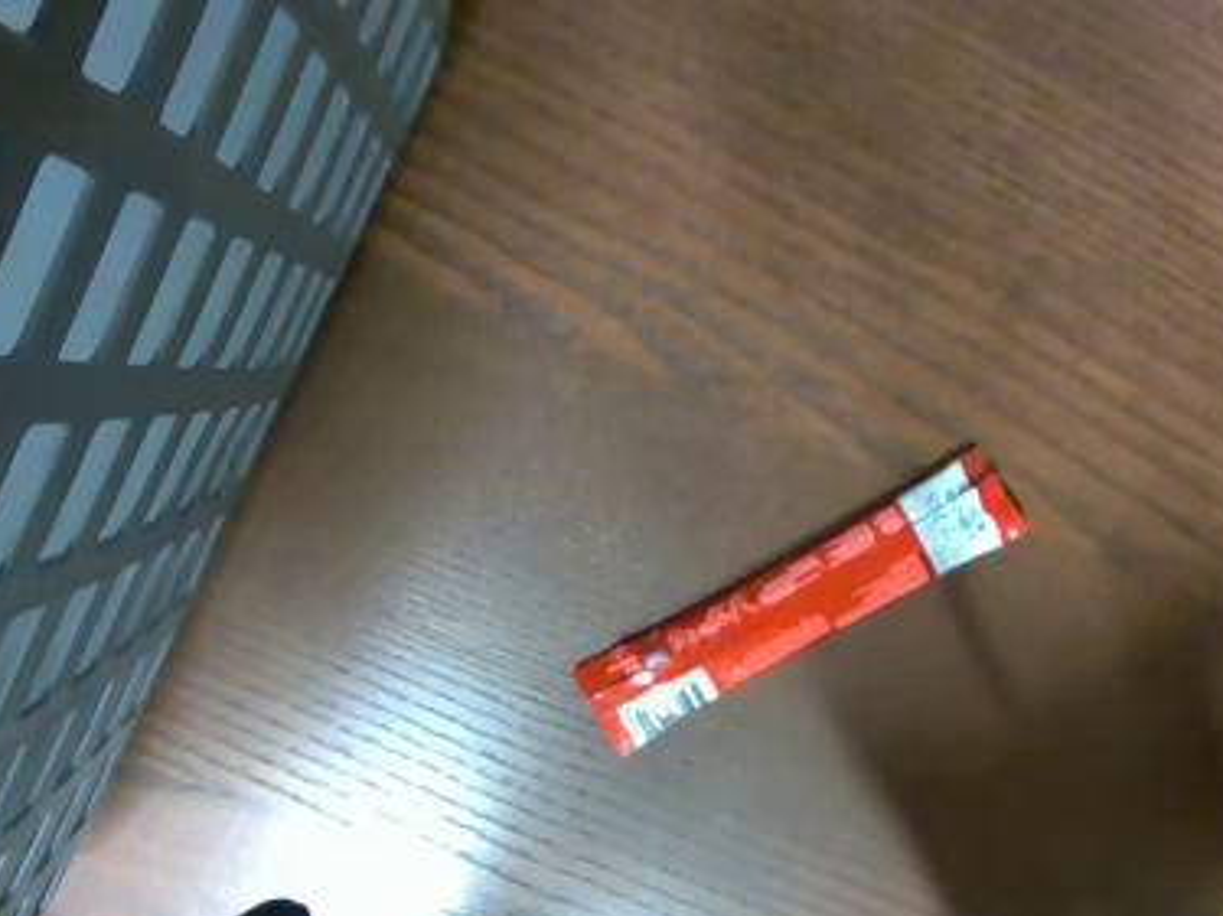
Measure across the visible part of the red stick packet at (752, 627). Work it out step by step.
Real size ≈ 15.7 cm
Opposite edges: (598, 713), (1005, 486)
Apparent size = √((1005 - 598)² + (713 - 486)²) = 466 px
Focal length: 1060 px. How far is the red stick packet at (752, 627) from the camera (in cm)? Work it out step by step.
Distance = focal length × real size / apparent size = 1060 × 15.7 / 466 = 35.7 cm
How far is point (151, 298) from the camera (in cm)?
16.9
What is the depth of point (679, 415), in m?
0.351
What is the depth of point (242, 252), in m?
0.199
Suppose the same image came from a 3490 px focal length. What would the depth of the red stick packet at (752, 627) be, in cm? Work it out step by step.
Distance = focal length × real size / apparent size = 3490 × 15.7 / 466 = 117.6 cm
